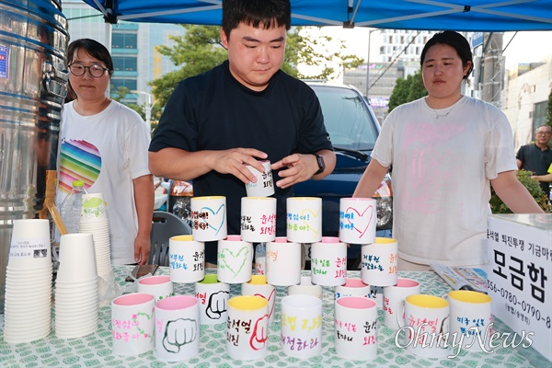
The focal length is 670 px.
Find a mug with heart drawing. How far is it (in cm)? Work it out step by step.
Pixel: (357, 220)
Edge pixels: (357, 198), (358, 243)
Span in the image = sqrt((358 - 357)^2 + (243 - 198)^2) = 45 px
Actual span ≈ 8.3 cm
Depth = focal length * actual span / span in the image = 670 * 8.3 / 45 = 123.6 cm
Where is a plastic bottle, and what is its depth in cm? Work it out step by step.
Pixel: (73, 207)
Edge pixels: (68, 232), (78, 180)
Span in the image = sqrt((78 - 68)^2 + (232 - 180)^2) = 53 px
Actual span ≈ 12.1 cm
Depth = focal length * actual span / span in the image = 670 * 12.1 / 53 = 153.0 cm
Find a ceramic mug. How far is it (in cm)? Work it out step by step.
Pixel: (356, 327)
Edge pixels: (353, 296), (358, 360)
Span in the image = sqrt((358 - 353)^2 + (360 - 296)^2) = 64 px
Actual span ≈ 10.4 cm
Depth = focal length * actual span / span in the image = 670 * 10.4 / 64 = 108.9 cm
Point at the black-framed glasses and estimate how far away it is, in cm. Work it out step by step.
Pixel: (91, 69)
Edge pixels: (69, 68), (109, 71)
Span in the image = sqrt((109 - 69)^2 + (71 - 68)^2) = 40 px
Actual span ≈ 12.4 cm
Depth = focal length * actual span / span in the image = 670 * 12.4 / 40 = 207.7 cm
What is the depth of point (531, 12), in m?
2.795
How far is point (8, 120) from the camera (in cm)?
118.5
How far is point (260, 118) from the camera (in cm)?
167.2
